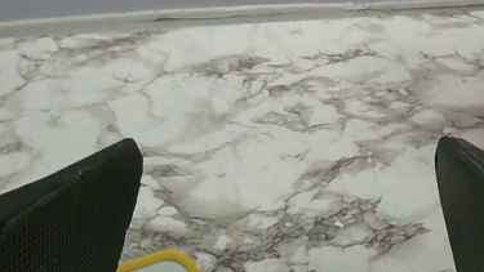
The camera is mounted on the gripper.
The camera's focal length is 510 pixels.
Would a move to the left bring the gripper in line with the marble at x=287, y=137?
A: No
B: Yes
B

Is the marble at x=287, y=137 still farther away than 0.32 m along the line the tool tip is pointing?
A: Yes
B: No
B

